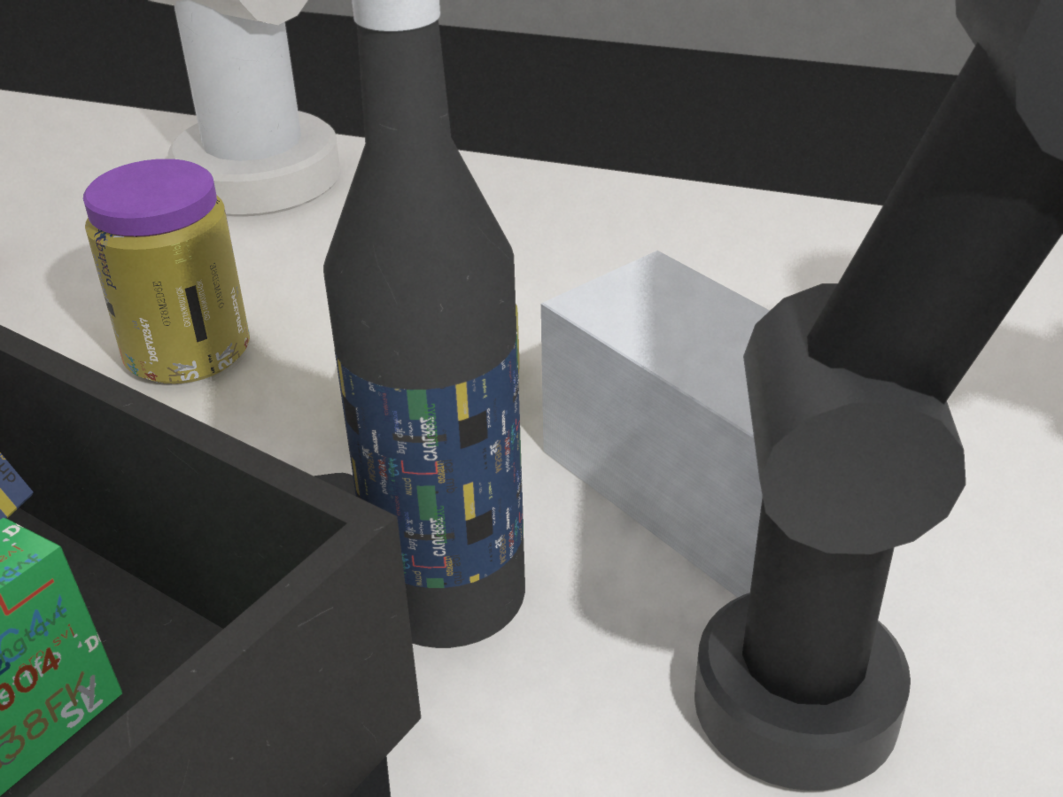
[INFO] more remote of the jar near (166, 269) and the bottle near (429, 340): The jar.
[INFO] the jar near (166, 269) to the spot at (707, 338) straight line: 31.2 centimeters.
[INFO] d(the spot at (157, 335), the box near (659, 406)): 31.6 centimeters.
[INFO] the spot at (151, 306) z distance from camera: 68.5 centimeters.
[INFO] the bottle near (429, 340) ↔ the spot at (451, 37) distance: 312.8 centimeters.
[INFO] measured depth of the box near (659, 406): 55.9 centimeters.
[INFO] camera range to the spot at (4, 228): 89.1 centimeters.
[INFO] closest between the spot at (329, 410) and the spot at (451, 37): The spot at (329, 410).
